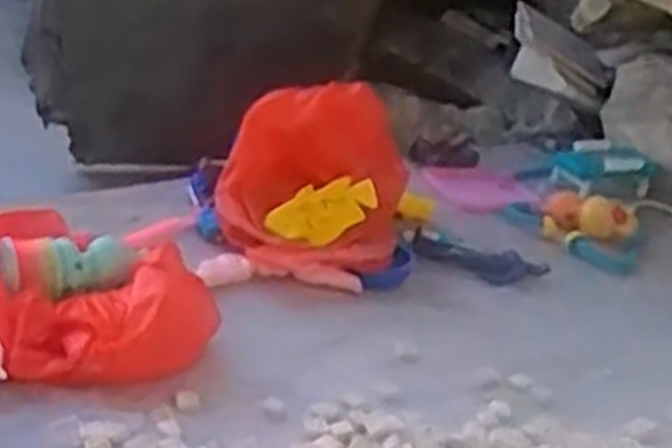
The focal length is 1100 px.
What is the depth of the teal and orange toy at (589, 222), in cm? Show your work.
Edge pixels: (502, 211), (637, 260)
Real size ≈ 15.1 cm
Size in the image = sqrt((637 - 502)^2 + (260 - 211)^2) = 144 px
Distance = focal length * real size / size in the image = 1100 * 15.1 / 144 = 115.3 cm
